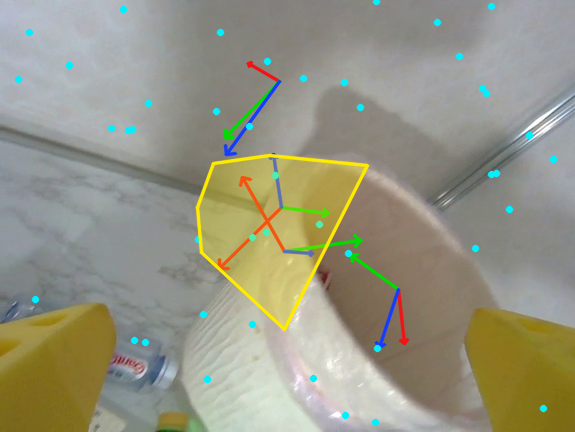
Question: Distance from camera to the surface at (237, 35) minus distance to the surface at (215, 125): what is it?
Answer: -10.8 cm.

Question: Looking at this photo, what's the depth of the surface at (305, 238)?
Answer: 24.7 cm.

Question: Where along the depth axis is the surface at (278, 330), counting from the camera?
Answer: 25.6 cm.

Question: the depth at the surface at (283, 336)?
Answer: 25.1 cm.

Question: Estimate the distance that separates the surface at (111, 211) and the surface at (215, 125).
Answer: 20.8 cm.

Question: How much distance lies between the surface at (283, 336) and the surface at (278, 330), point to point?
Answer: 0.7 cm.

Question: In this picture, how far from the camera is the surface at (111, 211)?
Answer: 51.9 cm.

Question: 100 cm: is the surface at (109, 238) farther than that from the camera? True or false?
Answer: False.

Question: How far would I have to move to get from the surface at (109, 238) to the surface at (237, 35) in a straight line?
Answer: 32.9 cm.

